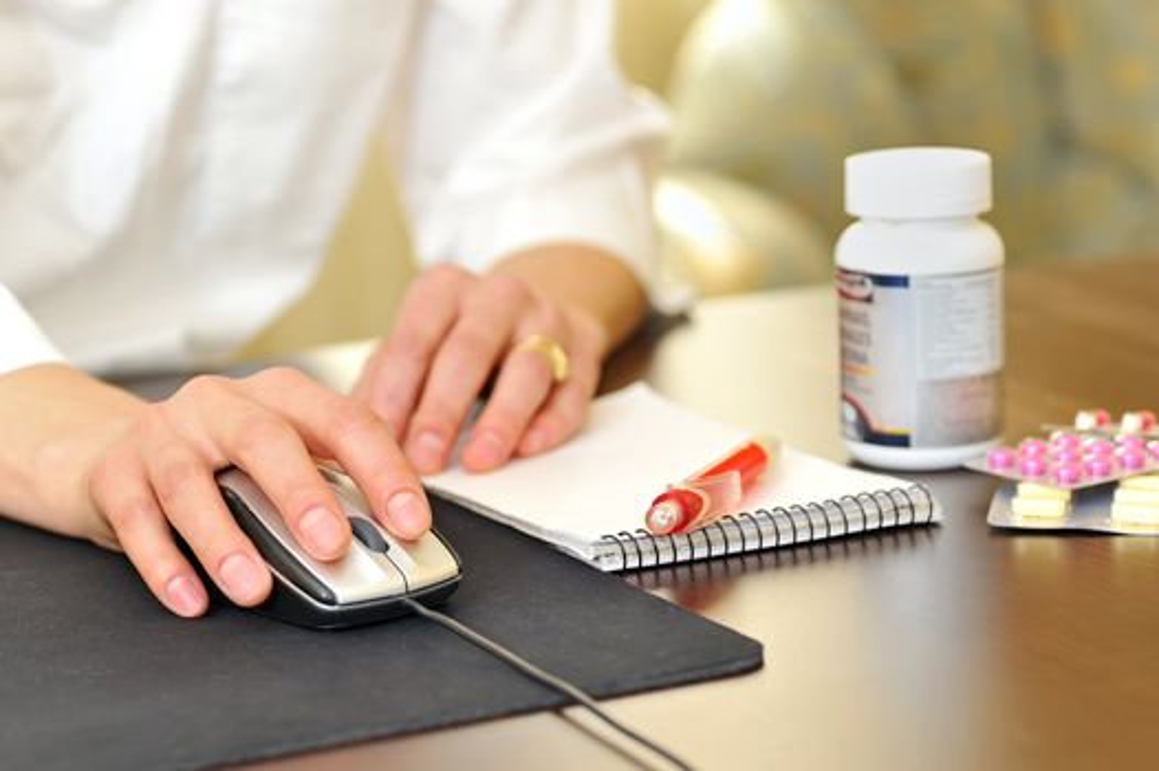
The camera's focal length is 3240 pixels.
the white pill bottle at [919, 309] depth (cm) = 117
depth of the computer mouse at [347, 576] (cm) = 103
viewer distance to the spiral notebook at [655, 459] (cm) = 120
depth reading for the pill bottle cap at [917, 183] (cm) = 116
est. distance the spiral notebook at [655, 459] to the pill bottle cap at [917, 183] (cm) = 14
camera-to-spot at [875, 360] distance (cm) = 118
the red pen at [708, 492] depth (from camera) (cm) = 111
